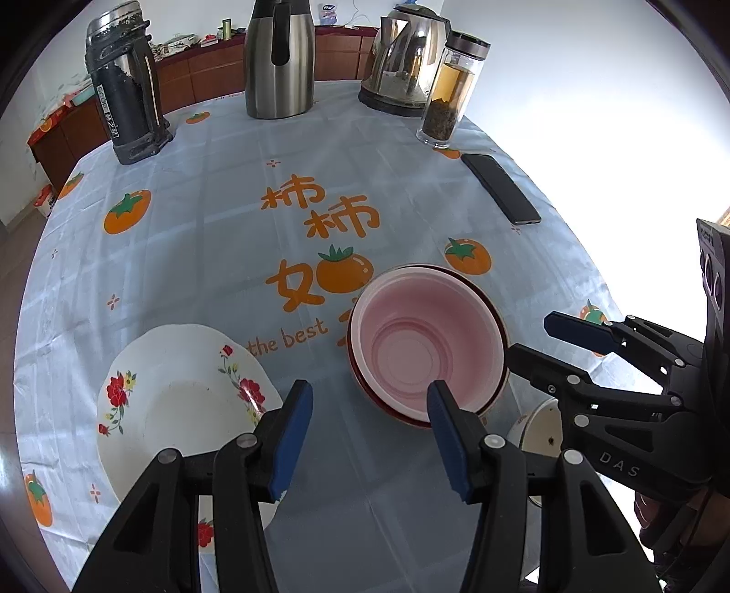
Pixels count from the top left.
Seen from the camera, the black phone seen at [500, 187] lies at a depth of 38 centimetres.
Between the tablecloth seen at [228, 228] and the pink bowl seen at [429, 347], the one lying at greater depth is the tablecloth.
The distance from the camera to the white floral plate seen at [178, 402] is 19 centimetres.
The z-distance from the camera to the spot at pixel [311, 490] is 19 centimetres.
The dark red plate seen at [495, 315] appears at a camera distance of 21 centimetres.
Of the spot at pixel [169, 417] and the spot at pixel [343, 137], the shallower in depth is the spot at pixel [169, 417].
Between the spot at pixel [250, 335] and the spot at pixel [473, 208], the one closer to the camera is the spot at pixel [250, 335].
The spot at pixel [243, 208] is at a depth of 30 centimetres.
